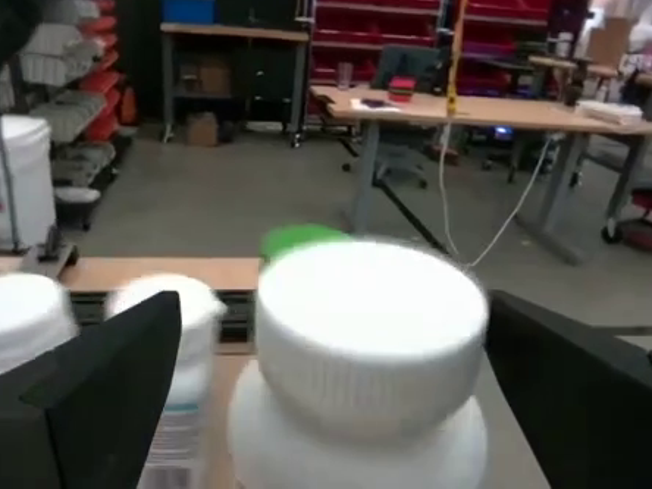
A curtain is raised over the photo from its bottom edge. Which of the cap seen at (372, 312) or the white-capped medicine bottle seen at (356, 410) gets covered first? the white-capped medicine bottle
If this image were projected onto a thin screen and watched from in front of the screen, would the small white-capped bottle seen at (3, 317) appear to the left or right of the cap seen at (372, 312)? left
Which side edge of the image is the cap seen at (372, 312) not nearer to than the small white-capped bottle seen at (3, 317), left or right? left
